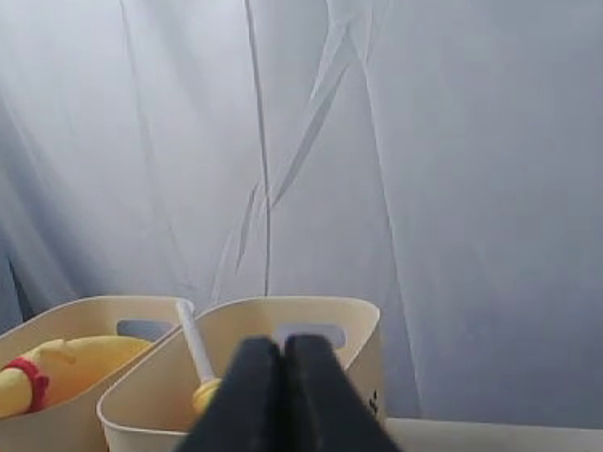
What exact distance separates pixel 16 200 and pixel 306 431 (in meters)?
1.150

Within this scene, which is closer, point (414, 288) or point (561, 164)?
point (561, 164)

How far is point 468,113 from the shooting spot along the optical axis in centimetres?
81.0

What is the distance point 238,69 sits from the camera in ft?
2.946

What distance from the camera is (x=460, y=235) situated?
0.854 meters

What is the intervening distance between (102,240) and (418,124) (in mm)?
474

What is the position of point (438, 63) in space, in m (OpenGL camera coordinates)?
(0.140, 0.166, -0.807)

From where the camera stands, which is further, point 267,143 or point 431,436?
point 267,143

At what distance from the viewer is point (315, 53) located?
0.855 m

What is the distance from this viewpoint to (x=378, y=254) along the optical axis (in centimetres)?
89.9

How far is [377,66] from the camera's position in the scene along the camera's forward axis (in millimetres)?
832

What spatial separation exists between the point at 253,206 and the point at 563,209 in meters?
0.349

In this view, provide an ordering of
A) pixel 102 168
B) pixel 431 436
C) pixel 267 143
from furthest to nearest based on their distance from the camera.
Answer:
pixel 102 168
pixel 267 143
pixel 431 436

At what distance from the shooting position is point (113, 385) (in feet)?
2.087

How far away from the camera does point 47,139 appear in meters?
1.059

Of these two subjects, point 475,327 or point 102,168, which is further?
point 102,168

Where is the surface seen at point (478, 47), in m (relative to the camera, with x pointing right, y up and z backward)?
(0.176, 0.178, -0.787)

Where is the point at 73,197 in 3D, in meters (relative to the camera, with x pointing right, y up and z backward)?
(-0.309, 0.039, -1.066)

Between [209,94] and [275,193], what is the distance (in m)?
0.141

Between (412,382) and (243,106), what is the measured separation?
0.374 m

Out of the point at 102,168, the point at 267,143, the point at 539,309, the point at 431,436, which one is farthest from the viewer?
the point at 102,168

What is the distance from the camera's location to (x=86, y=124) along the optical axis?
1019 mm

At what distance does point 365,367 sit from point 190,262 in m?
0.413
